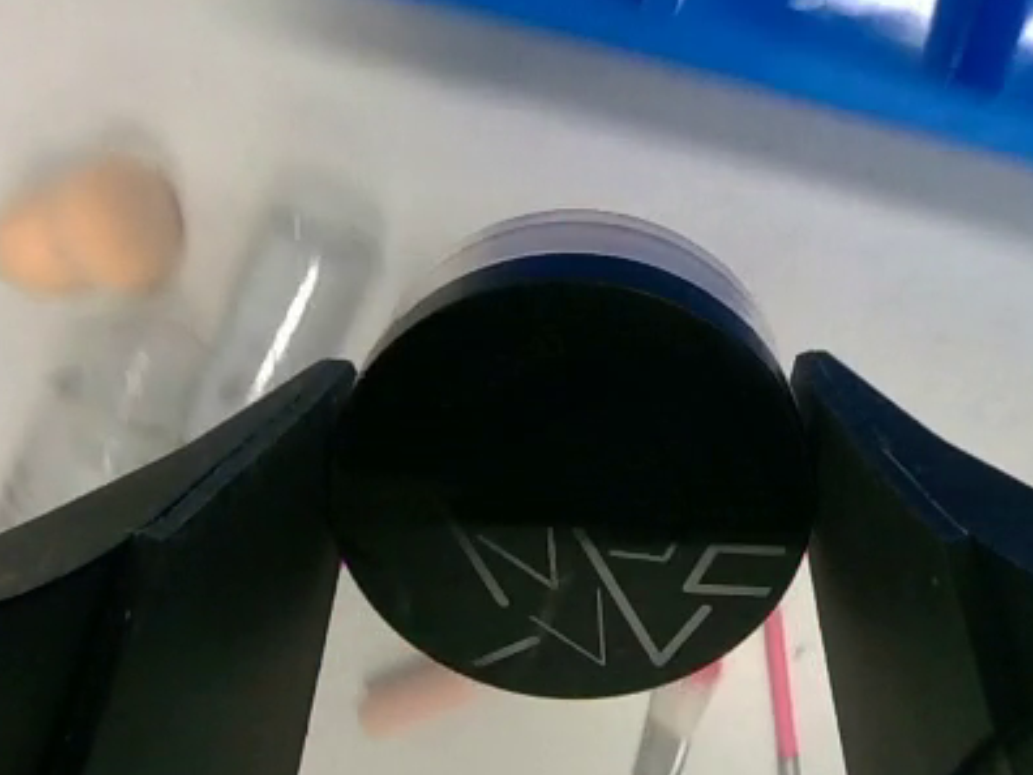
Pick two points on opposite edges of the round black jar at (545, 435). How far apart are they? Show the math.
Physical size ~ 5.7 cm
Edge pixels: (415, 305), (745, 635)
Size in pixels = sqrt((745 - 415)**2 + (635 - 305)**2) = 467 px
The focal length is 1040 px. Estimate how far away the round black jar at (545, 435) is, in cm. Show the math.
Depth = focal length * physical size / size in pixels = 1040 * 5.7 / 467 = 12.7 cm
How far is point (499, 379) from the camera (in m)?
0.117
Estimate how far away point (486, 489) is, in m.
0.121
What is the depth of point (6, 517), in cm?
32.8
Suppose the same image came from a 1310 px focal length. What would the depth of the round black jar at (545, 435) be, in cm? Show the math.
Depth = focal length * physical size / size in pixels = 1310 * 5.7 / 467 = 16.0 cm
